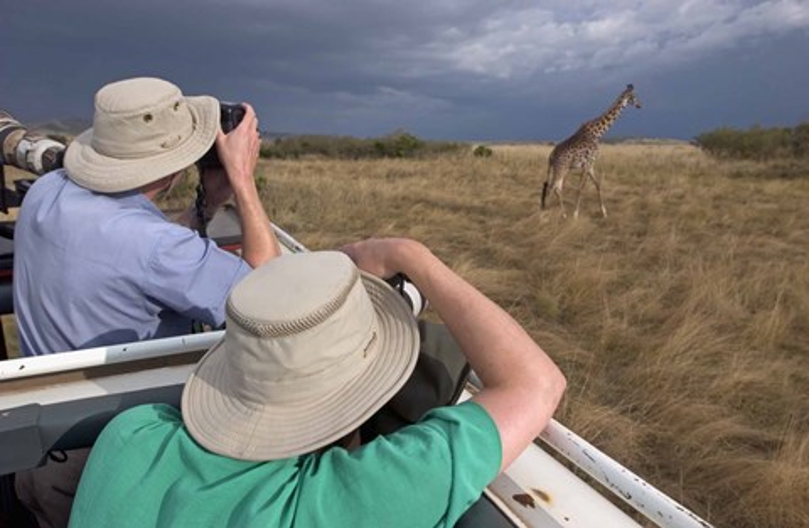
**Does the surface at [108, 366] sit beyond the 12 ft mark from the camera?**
No.

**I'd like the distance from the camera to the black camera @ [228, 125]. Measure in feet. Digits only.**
6.8

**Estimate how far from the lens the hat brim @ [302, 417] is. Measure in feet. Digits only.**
3.9

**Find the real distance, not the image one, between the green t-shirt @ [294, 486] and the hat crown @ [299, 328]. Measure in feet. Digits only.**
0.6

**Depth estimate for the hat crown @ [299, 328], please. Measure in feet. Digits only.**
3.8

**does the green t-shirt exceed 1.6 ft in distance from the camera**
Yes.

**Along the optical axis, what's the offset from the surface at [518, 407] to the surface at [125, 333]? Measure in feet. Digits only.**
1.7

